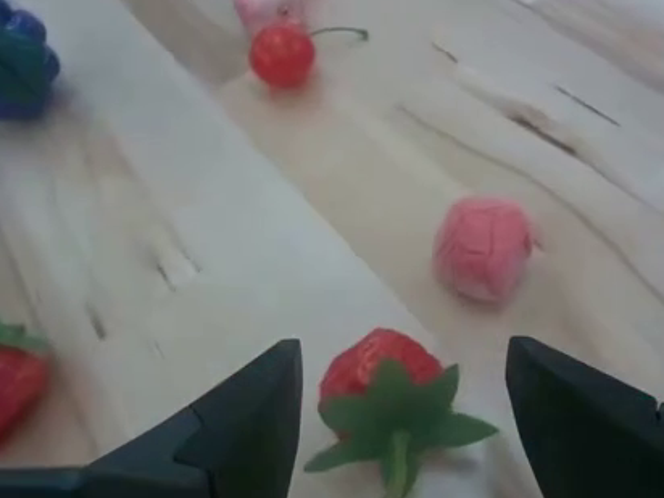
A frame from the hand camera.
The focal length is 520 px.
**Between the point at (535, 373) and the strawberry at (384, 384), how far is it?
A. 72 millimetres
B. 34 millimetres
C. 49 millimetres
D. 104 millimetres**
B

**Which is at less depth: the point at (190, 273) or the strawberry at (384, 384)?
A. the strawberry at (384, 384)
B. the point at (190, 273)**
A

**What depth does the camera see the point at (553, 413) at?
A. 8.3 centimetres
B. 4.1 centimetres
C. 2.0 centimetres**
A

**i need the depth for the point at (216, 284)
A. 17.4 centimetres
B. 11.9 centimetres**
A

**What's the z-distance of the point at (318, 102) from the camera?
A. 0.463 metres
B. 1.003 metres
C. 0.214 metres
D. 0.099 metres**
C

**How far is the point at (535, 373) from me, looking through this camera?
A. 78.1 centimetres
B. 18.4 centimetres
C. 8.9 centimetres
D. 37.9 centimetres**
C

